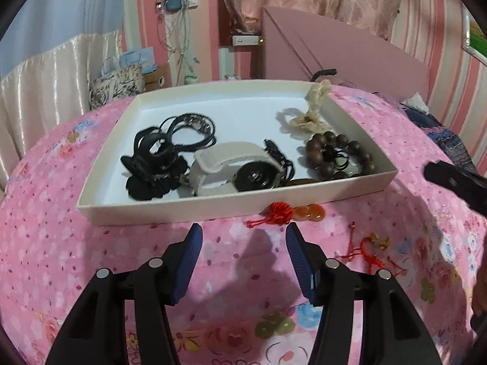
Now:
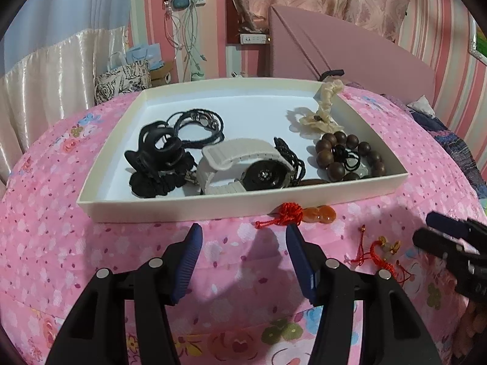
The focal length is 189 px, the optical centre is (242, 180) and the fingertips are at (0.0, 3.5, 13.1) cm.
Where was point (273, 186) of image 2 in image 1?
[263, 187]
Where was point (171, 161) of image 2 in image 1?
[165, 165]
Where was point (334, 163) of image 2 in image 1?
[324, 163]
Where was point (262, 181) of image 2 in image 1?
[252, 182]
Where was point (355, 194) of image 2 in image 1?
[344, 192]
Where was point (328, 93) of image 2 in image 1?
[316, 94]
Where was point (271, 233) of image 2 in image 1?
[263, 232]
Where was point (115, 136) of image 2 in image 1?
[111, 141]
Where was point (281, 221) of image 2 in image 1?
[271, 220]
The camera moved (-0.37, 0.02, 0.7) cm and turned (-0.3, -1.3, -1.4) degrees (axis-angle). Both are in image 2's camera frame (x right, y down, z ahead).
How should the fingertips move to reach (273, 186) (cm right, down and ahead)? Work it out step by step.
In image 1: (263, 187)
Lens distortion: small
Without the rotation = (263, 187) rotated by (0.3, 1.3, 1.4) degrees = (267, 187)
Shift in x = 267 − 273 = -6 px, too small to triangulate
Estimated depth ≈ 15.5 cm
Right of the camera = (x − centre x) × depth / focal length = (273 − 242) × 15.5 / 189 = 2.5 cm
Down from the camera = (y − centre y) × depth / focal length = (186 − 180) × 15.5 / 189 = 0.5 cm
Offset = (right, down, depth) − fingertips = (2.5, 0.5, 15.5) − (0.0, 3.5, 13.1) = (2.5, -3.0, 2.4) cm
Would the fingertips close on that exact spot? no
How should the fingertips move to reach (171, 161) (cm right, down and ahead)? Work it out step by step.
In image 1: (165, 165)
Lens distortion: small
Without the rotation = (165, 165) rotated by (0.3, 1.3, 1.4) degrees = (170, 162)
Shift in x = 170 − 171 = -1 px, too small to triangulate
Estimated depth ≈ 16.2 cm
Right of the camera ≈ -6.5 cm
Down from the camera ≈ -1.8 cm
Offset = (right, down, depth) − fingertips = (-6.5, -1.8, 16.2) − (0.0, 3.5, 13.1) = (-6.5, -5.3, 3.1) cm
Would the fingertips close on that exact spot? no
